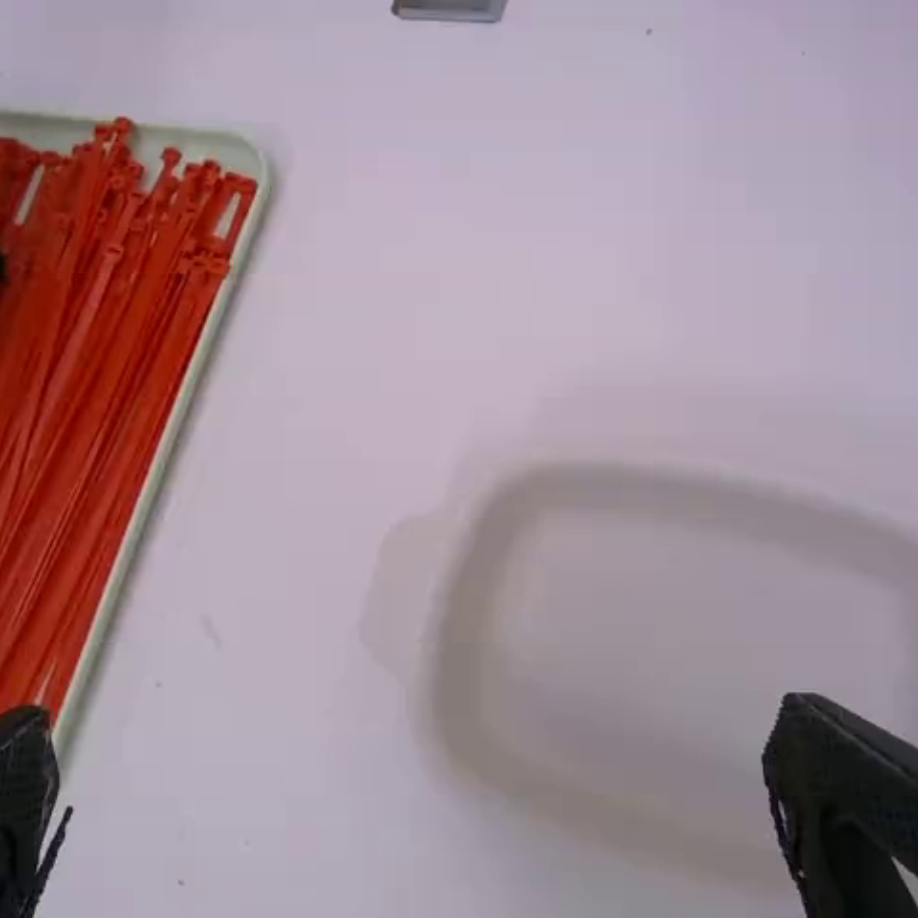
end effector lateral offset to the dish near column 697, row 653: 0.11 m right
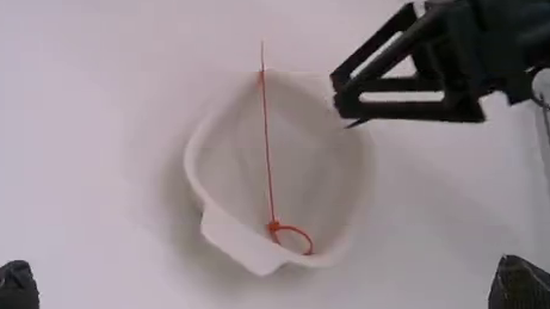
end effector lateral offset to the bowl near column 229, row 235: 0.02 m left
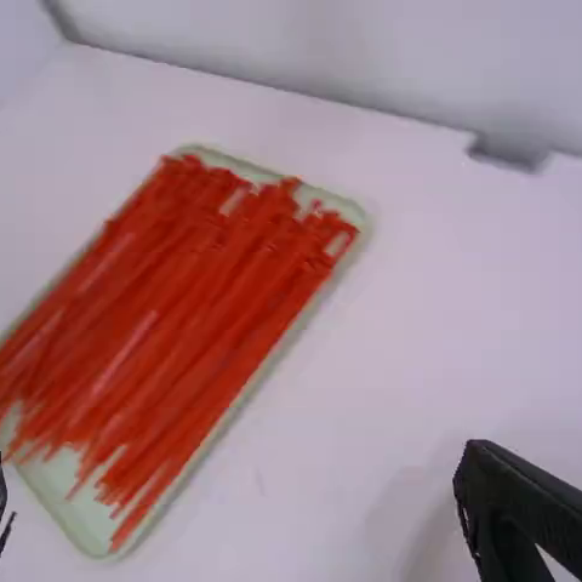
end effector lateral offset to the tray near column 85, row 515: 0.12 m left
